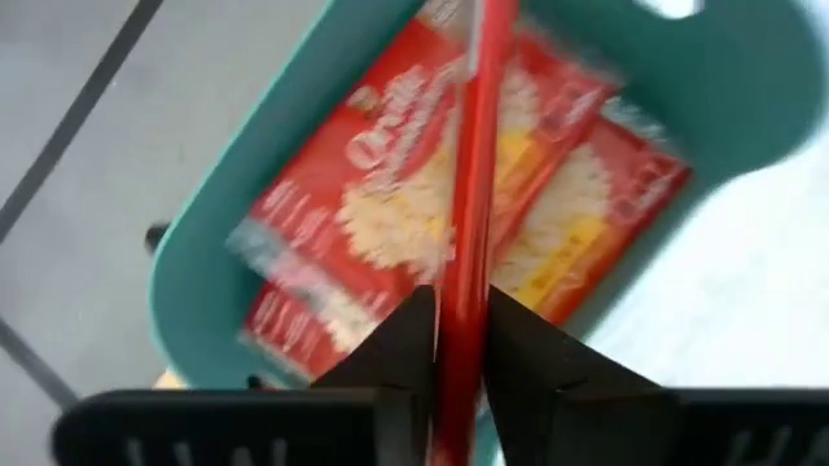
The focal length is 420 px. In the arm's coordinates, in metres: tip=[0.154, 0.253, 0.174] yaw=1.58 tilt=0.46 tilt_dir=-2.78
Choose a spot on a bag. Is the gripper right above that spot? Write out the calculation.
Bag: pixel (463, 311)
Where the gripper would land: (456, 310)
Gap right in the picture ≈ 0.004 m
Gap up in the picture ≈ 0.003 m
Picture right, in the arm's axes = (cos(yaw), sin(yaw)) = (cos(1.58), sin(1.58)) = (-0.009, 1.000)
Picture up, in the arm's axes = (-sin(yaw), cos(yaw)) = (-1.000, -0.009)
Move = gap right × picture right + gap up × picture up = 0.004 × (-0.009, 1.000) + 0.003 × (-1.000, -0.009) = (-0.003, 0.004) m
New position = tip + move = (0.154, 0.253) + (-0.003, 0.004) = (0.151, 0.257) m
Distance to move = √((-0.003)² + 0.004²) = 0.005 m
Lined up (within 0.02 m)? 0.005 < 0.02, so yes
